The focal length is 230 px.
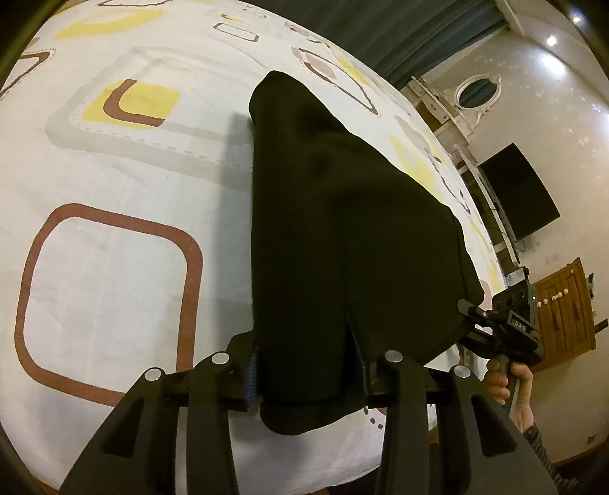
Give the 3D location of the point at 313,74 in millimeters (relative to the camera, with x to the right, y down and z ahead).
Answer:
(14, -366, 372)

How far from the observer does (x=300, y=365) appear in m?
0.078

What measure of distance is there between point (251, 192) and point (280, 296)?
9.6 centimetres

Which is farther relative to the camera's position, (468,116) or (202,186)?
(468,116)

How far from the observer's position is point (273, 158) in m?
0.117

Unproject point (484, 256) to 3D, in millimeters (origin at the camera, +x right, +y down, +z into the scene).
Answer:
(557, 8, 572)

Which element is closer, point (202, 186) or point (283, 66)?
point (202, 186)

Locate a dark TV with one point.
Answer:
(522, 194)

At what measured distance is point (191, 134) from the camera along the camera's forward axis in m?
0.147

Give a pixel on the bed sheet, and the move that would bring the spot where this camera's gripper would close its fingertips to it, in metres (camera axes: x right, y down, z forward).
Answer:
[114,229], offset (-0.102, -0.048, -0.038)

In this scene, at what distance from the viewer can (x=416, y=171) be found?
1.444 feet

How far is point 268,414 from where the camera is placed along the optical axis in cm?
7.6

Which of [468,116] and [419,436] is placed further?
[468,116]

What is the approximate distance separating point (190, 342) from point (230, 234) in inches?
2.63

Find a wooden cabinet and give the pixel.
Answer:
[563,308]

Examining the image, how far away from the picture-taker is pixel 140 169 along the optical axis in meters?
0.113

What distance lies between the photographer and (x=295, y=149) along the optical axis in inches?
4.89

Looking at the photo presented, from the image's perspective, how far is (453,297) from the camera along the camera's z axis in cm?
19.3

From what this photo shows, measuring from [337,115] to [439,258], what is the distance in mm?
262
